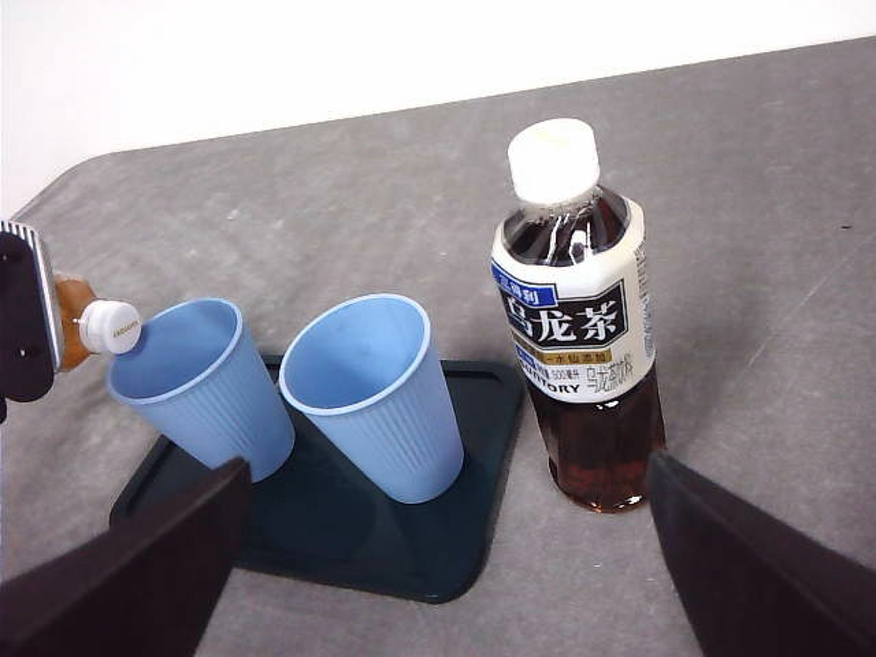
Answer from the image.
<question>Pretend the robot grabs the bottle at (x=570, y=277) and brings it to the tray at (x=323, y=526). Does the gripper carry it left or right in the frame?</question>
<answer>Left.</answer>
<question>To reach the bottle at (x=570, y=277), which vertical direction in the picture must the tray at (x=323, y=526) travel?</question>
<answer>Up.</answer>
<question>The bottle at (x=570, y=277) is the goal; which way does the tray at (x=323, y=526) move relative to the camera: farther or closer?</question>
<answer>Closer.</answer>
